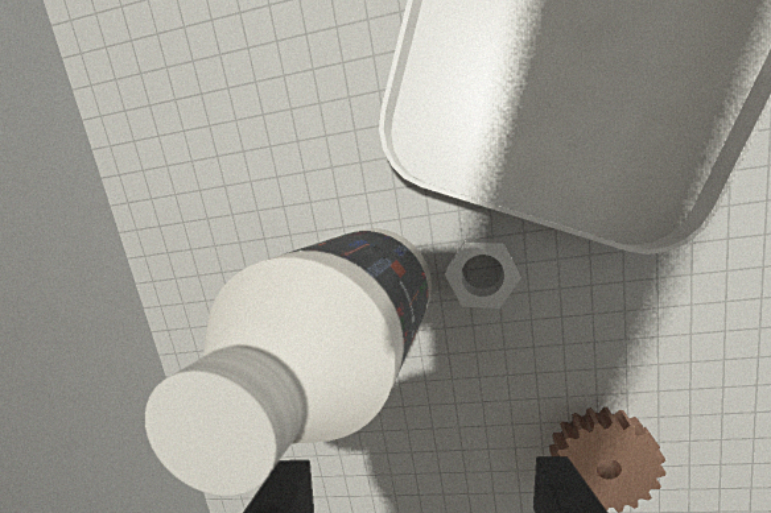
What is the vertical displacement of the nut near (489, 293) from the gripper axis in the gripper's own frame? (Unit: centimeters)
up by 3.8
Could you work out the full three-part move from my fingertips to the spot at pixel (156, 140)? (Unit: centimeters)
left by 14.5 / up by 11.5 / forward by 12.7
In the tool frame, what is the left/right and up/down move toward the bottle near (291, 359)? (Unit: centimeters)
left by 3.3 / up by 4.4
